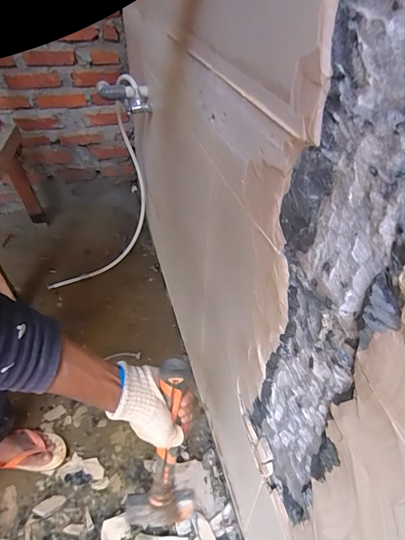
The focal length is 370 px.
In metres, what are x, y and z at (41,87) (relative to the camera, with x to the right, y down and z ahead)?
(-0.599, -0.679, 1.384)

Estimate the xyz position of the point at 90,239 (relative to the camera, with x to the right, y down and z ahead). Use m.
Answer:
(-0.460, -0.123, 1.519)

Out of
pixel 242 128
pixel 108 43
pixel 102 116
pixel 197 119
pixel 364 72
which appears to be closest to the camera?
pixel 364 72

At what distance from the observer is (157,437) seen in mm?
460

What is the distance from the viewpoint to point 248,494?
2.137 feet

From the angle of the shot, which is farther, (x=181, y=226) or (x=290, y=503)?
(x=181, y=226)

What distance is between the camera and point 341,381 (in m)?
0.345

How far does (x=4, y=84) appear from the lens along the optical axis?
1341mm

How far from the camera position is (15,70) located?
1330 mm

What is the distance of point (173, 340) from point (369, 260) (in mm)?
996

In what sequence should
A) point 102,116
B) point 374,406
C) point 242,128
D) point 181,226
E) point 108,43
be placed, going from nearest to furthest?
point 374,406 → point 242,128 → point 181,226 → point 108,43 → point 102,116

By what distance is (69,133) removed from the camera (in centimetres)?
151.3

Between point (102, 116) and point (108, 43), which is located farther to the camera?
point (102, 116)

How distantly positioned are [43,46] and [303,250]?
4.545ft

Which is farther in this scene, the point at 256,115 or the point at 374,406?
the point at 256,115

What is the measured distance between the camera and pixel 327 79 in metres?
0.274

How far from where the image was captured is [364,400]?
290 mm

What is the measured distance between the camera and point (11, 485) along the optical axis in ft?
2.793

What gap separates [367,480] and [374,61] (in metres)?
0.311

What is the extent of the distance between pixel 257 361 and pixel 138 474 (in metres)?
0.565

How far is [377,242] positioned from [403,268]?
4.2cm

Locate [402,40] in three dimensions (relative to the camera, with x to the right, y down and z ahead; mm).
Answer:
(120, -137, 222)

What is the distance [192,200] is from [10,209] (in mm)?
1234
